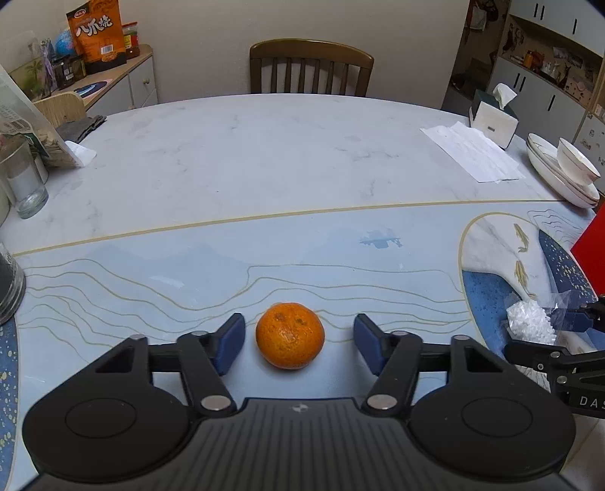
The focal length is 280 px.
Q: Tell me by how much the spot at (x=324, y=154) is farther from the camera than the spot at (x=487, y=364). (Unit: inches)
A: 9.3 inches
Q: Tell me by how much the spot at (x=406, y=311) is farther from the camera than the spot at (x=487, y=457). (Unit: inches)
A: 5.9 inches
Q: Tell me by how much the spot at (x=183, y=75) is farther from the camera than the spot at (x=255, y=406). (Unit: inches)
A: 30.9 inches
Q: In this picture, how far from the camera is the spot at (x=442, y=307) (inches)?
A: 7.5 inches
Q: what's the real distance the spot at (x=442, y=307) to the spot at (x=255, y=406)
(Unit: inches)
A: 6.9 inches
